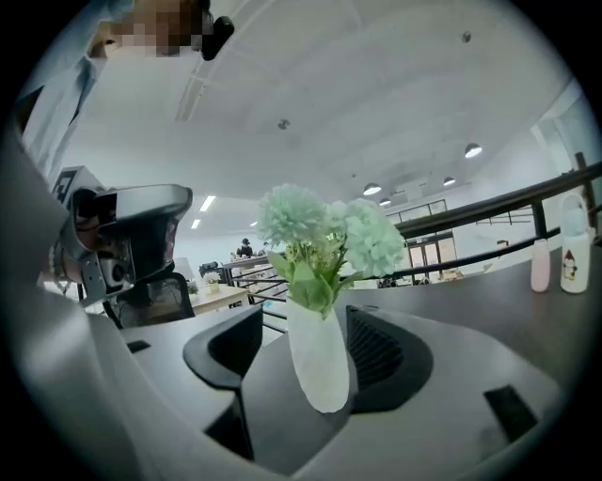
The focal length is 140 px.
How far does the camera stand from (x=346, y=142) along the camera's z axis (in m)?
3.269

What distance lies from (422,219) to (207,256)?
7.386 m

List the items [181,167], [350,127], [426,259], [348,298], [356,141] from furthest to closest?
[426,259] > [356,141] > [350,127] > [181,167] > [348,298]

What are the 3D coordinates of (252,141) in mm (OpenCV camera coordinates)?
(-1060, -2083, 2631)

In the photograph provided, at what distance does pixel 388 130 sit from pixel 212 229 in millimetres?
7818

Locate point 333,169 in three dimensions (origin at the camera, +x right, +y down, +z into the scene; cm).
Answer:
(104.5, -225.0, 435.6)

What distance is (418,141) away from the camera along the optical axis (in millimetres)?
3089

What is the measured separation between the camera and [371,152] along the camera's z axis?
144.59 inches

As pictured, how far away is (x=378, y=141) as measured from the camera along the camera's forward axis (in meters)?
3.245

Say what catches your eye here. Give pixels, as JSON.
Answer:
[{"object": "vase", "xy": [319, 361]}, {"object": "flowers", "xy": [328, 230]}]

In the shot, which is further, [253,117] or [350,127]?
[350,127]

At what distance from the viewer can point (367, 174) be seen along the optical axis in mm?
4735

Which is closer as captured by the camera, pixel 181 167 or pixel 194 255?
pixel 181 167

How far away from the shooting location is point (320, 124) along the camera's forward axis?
264.6 cm

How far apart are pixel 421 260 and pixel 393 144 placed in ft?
19.933

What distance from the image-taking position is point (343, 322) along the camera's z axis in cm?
41.5

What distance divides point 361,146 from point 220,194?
3.809m

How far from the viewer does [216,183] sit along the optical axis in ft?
7.093
